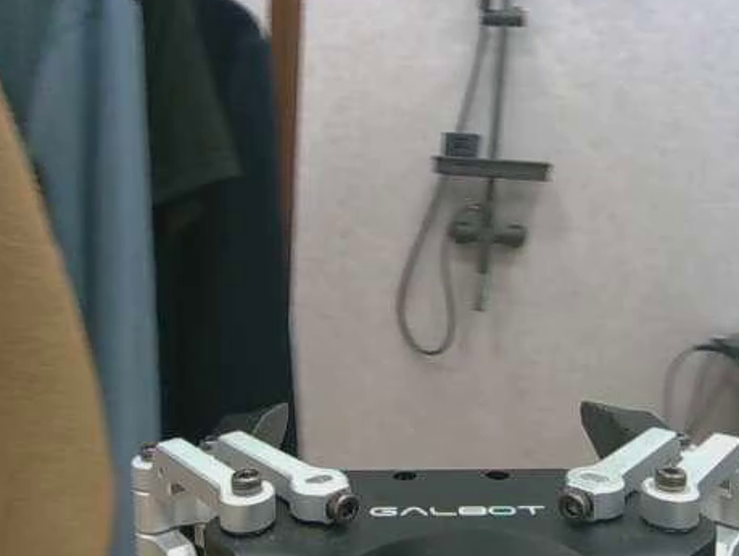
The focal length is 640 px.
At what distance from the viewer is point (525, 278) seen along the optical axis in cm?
162.9

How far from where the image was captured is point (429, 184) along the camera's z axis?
1.655 metres

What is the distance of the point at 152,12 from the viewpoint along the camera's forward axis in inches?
19.24

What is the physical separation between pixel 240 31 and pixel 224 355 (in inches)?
10.87

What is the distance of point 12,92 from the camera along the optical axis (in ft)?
1.460

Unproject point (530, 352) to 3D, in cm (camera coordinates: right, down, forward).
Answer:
(42.3, 19.4, 164.8)

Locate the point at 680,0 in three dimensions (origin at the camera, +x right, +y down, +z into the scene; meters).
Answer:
(0.744, -0.664, 1.464)

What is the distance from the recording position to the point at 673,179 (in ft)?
4.973

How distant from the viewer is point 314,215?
173.9cm

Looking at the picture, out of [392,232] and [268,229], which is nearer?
[268,229]

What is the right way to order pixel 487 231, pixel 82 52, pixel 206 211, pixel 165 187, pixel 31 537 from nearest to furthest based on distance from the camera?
pixel 31 537
pixel 82 52
pixel 165 187
pixel 206 211
pixel 487 231

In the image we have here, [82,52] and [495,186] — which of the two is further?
[495,186]

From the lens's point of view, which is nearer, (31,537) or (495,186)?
(31,537)

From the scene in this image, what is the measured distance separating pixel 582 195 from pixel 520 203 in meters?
0.153

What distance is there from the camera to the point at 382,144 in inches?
65.87

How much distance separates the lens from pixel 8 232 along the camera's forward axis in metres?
0.340

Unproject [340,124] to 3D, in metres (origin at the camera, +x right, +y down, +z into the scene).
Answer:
(-0.075, -0.408, 1.694)

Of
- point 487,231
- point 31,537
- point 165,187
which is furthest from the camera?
point 487,231

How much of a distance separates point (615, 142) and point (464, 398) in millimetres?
767

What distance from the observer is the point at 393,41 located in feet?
5.361

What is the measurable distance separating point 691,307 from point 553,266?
0.354 meters

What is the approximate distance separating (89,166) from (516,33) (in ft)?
4.503

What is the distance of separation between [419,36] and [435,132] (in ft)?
0.819
